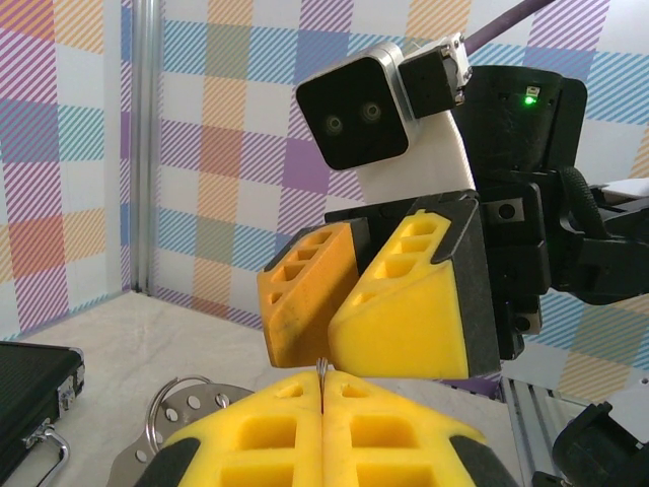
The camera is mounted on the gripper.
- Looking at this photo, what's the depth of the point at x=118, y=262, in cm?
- ~80.5 cm
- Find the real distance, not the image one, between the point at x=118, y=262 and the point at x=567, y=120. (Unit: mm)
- ~808 mm
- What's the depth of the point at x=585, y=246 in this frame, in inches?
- ~8.2 in
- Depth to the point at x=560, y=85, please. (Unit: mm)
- ~205 mm
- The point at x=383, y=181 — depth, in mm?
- ~181 mm
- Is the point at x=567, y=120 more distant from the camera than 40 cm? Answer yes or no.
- no
